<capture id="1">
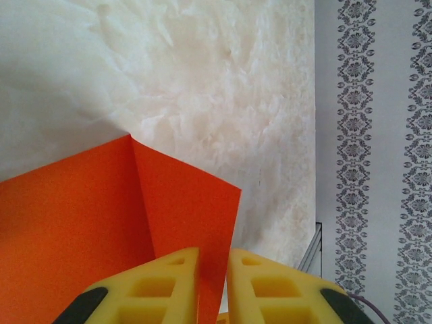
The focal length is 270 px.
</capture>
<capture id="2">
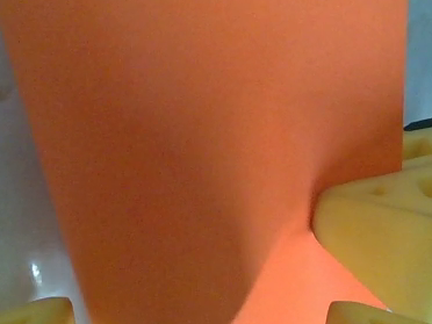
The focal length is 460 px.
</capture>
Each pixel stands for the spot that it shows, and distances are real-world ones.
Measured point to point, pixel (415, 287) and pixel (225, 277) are 44 mm apart.
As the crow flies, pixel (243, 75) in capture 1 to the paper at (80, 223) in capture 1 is 214 mm.
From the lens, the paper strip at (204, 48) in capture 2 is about 99 mm away.
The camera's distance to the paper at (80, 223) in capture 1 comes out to 131 mm.
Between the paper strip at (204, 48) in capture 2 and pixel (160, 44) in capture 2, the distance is 10 mm.
